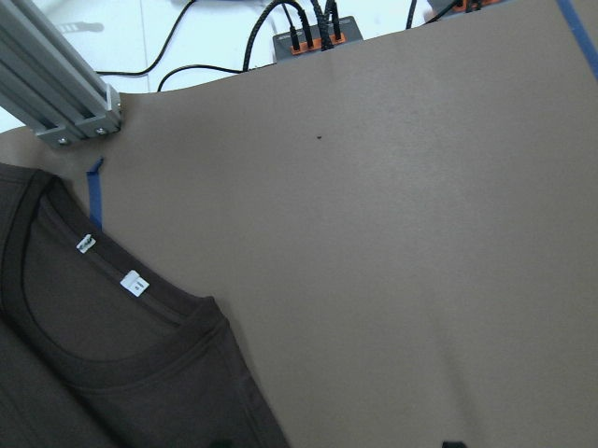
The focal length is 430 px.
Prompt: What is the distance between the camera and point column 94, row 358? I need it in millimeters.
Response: 305 millimeters.

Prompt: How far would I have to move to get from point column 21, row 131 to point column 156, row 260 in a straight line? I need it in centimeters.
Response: 18.5 centimeters.

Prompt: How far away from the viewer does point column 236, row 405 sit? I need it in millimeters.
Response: 281 millimeters.

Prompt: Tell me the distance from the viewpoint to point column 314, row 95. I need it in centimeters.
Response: 35.2 centimeters.

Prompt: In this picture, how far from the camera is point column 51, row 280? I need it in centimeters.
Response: 33.0 centimeters.

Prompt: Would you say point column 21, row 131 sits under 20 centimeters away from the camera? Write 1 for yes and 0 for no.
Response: 0

